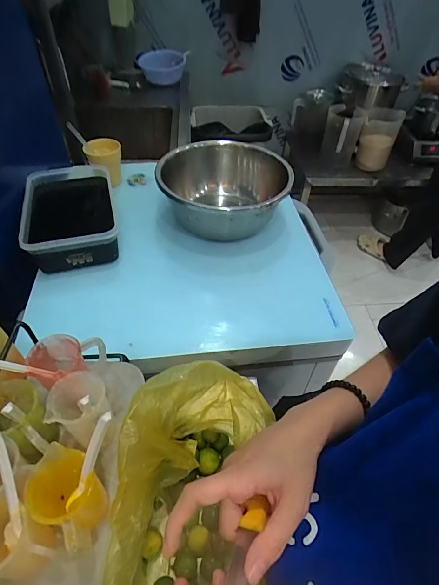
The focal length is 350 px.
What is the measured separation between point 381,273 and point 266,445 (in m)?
1.689

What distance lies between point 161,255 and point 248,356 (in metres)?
0.259

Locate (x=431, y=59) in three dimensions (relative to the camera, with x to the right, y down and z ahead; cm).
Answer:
(100.1, -110.0, 164.7)

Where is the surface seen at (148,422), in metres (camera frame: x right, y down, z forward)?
(-0.070, 0.128, 0.341)

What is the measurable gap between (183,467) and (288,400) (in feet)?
0.575

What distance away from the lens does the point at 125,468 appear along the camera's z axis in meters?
0.308

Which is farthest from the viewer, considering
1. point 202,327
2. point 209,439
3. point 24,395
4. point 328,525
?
point 202,327

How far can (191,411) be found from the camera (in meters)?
0.444

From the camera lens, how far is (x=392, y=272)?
1.771m

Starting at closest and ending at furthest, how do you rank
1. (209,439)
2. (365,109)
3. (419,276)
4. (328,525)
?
1. (328,525)
2. (209,439)
3. (365,109)
4. (419,276)

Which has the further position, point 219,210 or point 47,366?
point 219,210

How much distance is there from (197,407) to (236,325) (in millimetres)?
167

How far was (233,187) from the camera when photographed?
0.781 m

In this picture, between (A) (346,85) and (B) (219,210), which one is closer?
(B) (219,210)

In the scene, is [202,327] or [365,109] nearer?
[202,327]

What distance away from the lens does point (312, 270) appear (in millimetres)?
658

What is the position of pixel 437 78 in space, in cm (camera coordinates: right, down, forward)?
(97.2, -95.3, 155.5)

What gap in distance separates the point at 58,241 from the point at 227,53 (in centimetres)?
166.3

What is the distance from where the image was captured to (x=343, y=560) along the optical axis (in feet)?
0.824

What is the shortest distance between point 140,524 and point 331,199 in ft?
6.567

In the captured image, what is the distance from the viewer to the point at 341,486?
10.73 inches

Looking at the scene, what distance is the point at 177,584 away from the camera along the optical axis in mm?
245

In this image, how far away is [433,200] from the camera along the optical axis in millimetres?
1548
